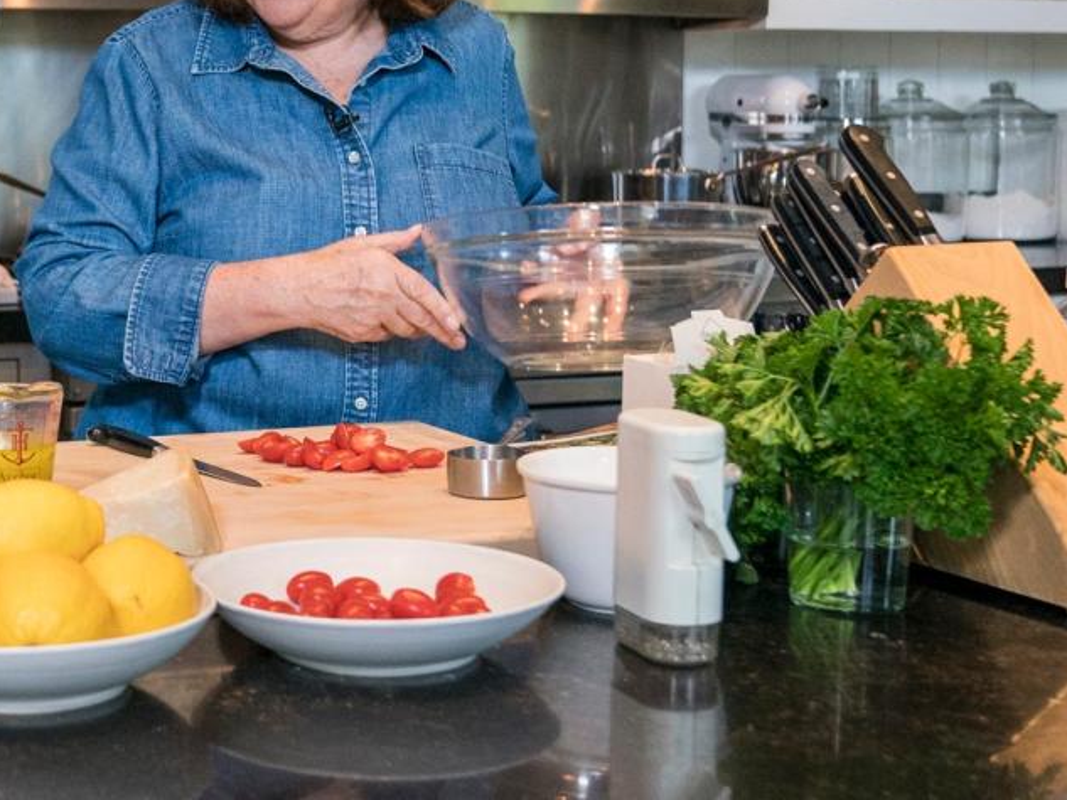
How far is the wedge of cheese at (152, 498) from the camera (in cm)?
141.0
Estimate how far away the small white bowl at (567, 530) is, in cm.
136.6
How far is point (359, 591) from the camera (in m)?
1.266
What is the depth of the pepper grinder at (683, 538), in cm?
123.8
